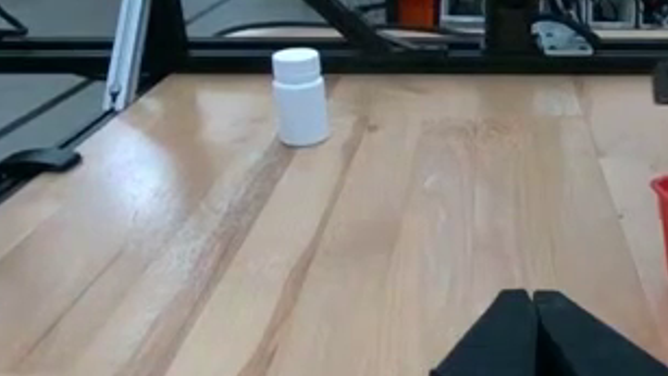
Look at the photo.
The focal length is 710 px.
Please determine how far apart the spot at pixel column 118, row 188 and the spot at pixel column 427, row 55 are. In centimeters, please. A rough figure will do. ~34 cm
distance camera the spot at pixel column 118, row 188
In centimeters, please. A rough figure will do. The camera is 54 cm from the spot at pixel column 118, row 188.
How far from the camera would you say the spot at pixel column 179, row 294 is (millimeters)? Roughly 403 mm.
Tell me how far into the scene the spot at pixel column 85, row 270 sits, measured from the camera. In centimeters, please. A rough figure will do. Close to 44 cm.
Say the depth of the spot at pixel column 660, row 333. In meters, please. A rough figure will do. I'd estimate 0.33 m.
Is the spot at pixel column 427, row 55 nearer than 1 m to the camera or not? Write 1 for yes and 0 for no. 1
